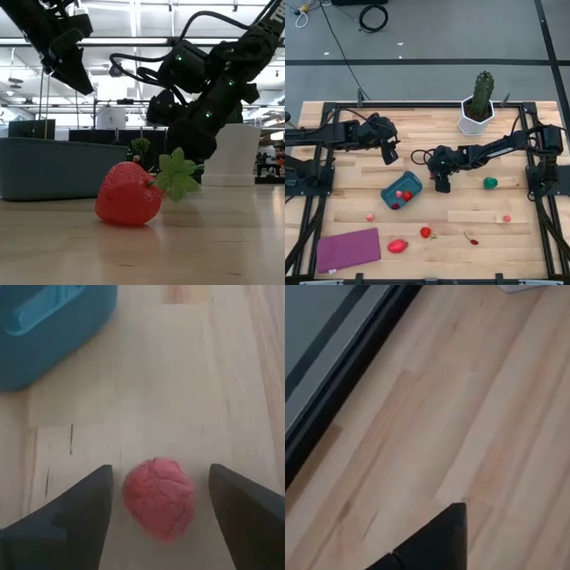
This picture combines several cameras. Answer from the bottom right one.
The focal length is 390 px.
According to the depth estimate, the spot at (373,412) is 37.6 cm from the camera.
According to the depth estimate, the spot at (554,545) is 26.4 cm from the camera.
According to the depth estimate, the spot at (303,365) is 176.8 cm from the camera.
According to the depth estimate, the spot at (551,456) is 29.7 cm from the camera.
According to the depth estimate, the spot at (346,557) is 31.5 cm from the camera.
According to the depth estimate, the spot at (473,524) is 29.2 cm from the camera.
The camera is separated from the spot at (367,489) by 33.8 cm.
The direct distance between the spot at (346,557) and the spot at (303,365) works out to 156.7 cm.
